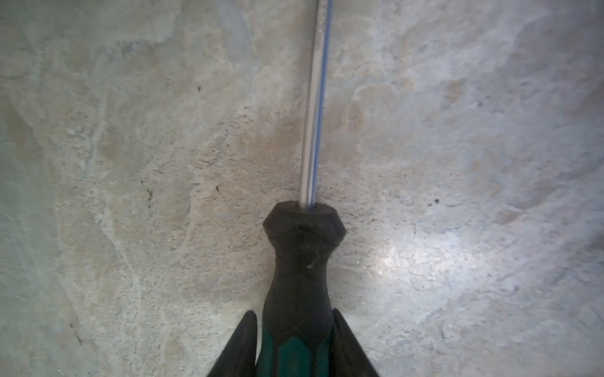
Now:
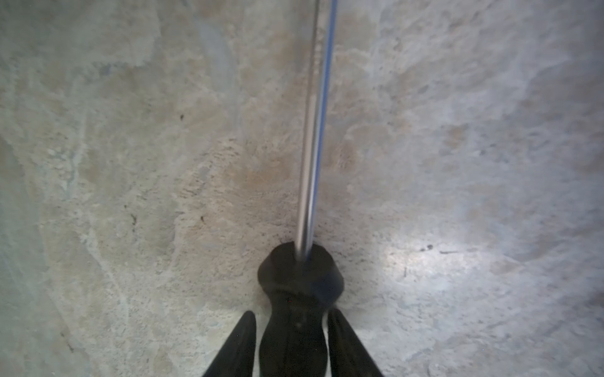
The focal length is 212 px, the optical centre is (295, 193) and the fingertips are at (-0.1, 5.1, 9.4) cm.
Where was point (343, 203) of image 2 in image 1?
[352, 163]
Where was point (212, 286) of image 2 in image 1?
[226, 259]
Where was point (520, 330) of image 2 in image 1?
[528, 280]
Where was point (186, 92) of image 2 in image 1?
[203, 64]
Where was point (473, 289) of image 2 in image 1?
[481, 241]
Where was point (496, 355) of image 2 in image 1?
[508, 310]
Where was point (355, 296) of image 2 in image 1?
[368, 258]
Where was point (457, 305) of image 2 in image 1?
[466, 260]
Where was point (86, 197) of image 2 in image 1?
[103, 175]
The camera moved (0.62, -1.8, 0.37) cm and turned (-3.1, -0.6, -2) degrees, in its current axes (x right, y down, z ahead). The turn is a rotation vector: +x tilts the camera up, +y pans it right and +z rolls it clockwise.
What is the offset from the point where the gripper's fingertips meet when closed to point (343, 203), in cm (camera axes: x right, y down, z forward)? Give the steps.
Same point in image 1: (352, 163)
Lens distortion: small
Without the rotation = (352, 163) rotated by (3.1, 0.6, 2) degrees = (356, 153)
Disparity in y = 153 − 203 = -50 px
Pixels from centre = 153 − 193 = -40 px
Depth = (focal length × move down − pixels from centre × move ahead) / disparity = (212 × (-1.8) − (-40) × 0.37) / (-50) = (-381.6 − (-14.8)) / (-50) = -366.8 / (-50) = 7.3 cm
Right of the camera = (x − centre x) × depth / focal length = (343 − 295) × 7.3 / 212 = 1.7 cm
Down from the camera = (y − centre y) × depth / focal length = (203 − 193) × 7.3 / 212 = 0.3 cm
Offset = (right, down, depth) − fingertips = (1.7, 0.3, 7.3) − (-0.1, 5.1, 9.4) = (1.8, -4.8, -2.1) cm
Between the fingers? no
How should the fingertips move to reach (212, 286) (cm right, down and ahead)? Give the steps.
Same point in image 1: (226, 259)
Lens distortion: small
Without the rotation = (226, 259) rotated by (3.1, 0.6, 2) degrees = (227, 244)
Disparity in y = 244 − 286 = -42 px
Pixels from centre = 244 − 193 = 51 px
Depth = (focal length × move down − pixels from centre × move ahead) / disparity = (212 × (-1.8) − 51 × 0.37) / (-42) = (-381.6 − 18.87) / (-42) = -400.47 / (-42) = 9.5 cm
Right of the camera ≈ -3.8 cm
Down from the camera ≈ 3.9 cm
Offset = (right, down, depth) − fingertips = (-3.8, 3.9, 9.5) − (-0.1, 5.1, 9.4) = (-3.7, -1.2, 0.1) cm
Between the fingers? maybe
